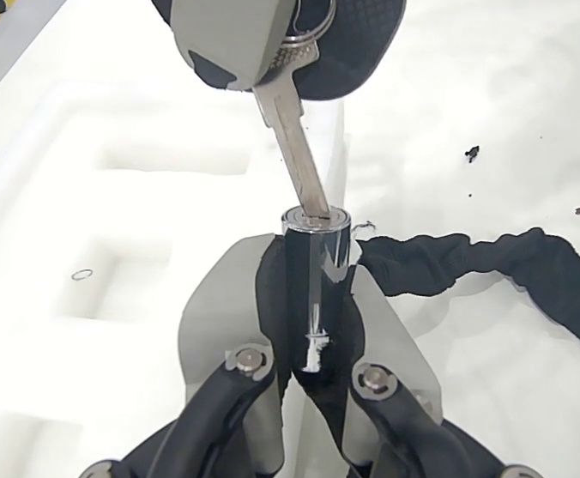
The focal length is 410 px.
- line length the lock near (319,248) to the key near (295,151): 2.6 centimetres.
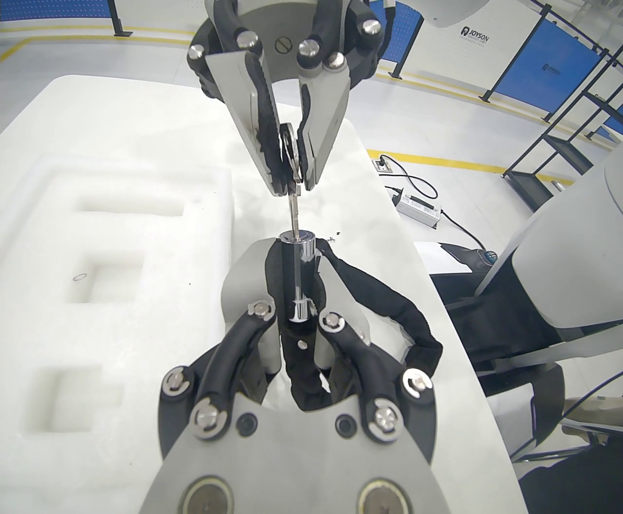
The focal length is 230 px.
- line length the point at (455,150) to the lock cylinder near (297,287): 252.4 centimetres.
